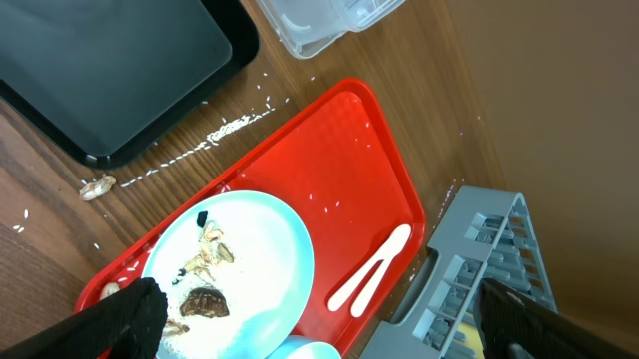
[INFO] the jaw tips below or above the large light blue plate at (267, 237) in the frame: below
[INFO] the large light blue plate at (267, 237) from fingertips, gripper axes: left by 57 mm; down by 139 mm; forward by 217 mm
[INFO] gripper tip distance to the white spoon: 409 mm
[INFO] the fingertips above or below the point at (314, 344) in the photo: above
